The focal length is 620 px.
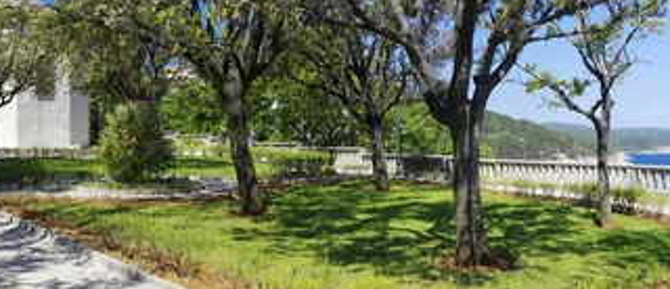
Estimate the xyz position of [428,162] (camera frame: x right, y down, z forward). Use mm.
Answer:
(3563, 673, 24107)

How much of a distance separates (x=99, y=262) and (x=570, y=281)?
6.05 metres

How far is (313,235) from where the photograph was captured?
36.2 ft

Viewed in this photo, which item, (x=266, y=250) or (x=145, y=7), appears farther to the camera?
(x=145, y=7)

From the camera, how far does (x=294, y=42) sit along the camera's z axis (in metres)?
16.9

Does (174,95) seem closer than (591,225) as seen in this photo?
No

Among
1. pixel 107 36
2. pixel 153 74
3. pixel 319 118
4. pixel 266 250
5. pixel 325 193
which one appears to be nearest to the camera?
pixel 266 250

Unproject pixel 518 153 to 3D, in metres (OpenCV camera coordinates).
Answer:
(7.88, 0.39, 27.20)

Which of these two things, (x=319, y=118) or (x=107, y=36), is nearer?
(x=107, y=36)

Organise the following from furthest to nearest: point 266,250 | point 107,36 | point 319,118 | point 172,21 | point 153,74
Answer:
point 319,118 → point 153,74 → point 107,36 → point 172,21 → point 266,250

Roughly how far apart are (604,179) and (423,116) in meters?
42.2

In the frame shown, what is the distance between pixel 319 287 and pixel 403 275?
7.46 ft

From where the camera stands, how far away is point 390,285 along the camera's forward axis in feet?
19.4

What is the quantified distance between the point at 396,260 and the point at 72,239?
498 centimetres

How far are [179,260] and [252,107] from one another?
128 feet

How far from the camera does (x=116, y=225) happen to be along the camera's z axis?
1087cm

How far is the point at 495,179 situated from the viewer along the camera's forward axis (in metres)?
19.2

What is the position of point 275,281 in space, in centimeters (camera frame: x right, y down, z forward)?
(-62, 142, 650)

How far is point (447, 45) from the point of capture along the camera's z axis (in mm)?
15940

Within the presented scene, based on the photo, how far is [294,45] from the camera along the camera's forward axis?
56.9 ft

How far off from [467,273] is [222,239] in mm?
4209

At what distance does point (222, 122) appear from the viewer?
53.7 meters

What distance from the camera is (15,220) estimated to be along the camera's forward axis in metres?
11.5
